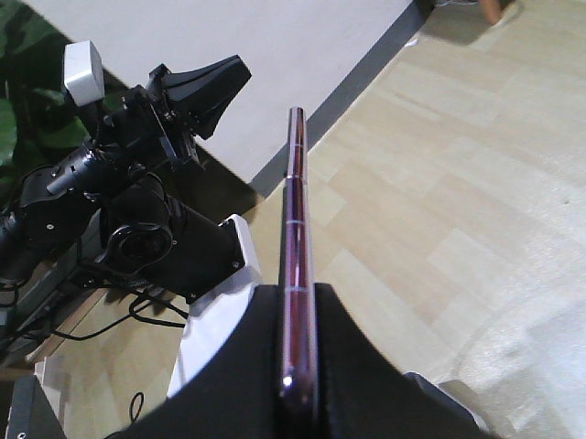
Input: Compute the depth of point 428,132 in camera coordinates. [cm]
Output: 150.0 centimetres
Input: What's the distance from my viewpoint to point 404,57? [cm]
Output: 175.1 centimetres
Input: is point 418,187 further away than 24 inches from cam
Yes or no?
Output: yes
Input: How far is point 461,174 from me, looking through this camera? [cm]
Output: 135.4 centimetres
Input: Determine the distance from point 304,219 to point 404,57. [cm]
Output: 176.4 centimetres
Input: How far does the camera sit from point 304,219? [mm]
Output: 136 millimetres
